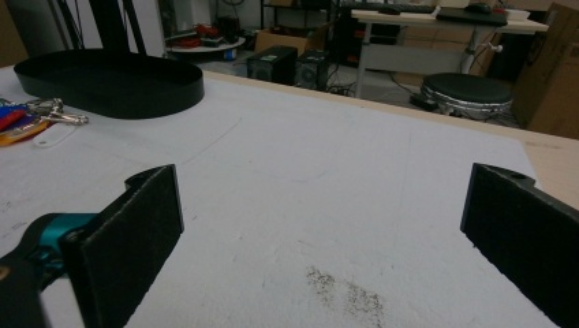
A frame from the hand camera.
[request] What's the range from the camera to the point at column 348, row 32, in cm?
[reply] 274 centimeters
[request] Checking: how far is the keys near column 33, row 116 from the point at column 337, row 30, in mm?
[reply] 2805 millimeters
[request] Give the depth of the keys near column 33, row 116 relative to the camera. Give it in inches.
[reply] 13 inches
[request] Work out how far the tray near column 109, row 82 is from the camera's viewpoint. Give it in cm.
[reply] 47 centimeters
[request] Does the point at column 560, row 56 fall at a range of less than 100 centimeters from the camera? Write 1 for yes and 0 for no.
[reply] 0
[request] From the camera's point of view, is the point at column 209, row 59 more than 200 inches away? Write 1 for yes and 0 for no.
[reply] 0
